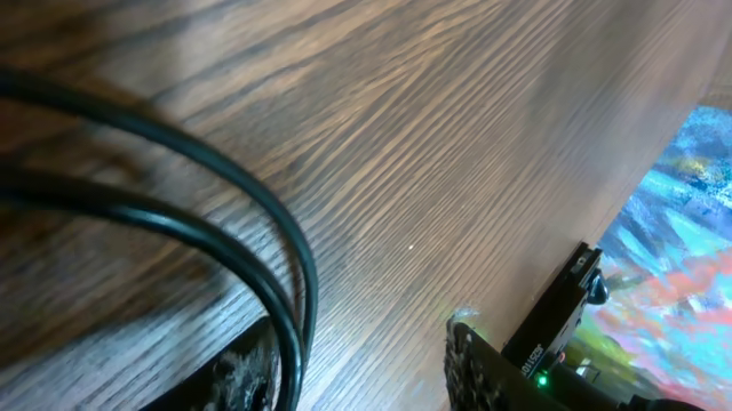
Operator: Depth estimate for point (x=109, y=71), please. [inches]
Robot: Approx. 2.5 inches
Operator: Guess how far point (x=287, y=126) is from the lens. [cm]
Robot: Approx. 9.3 centimeters
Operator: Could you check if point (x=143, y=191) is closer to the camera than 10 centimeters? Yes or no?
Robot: Yes
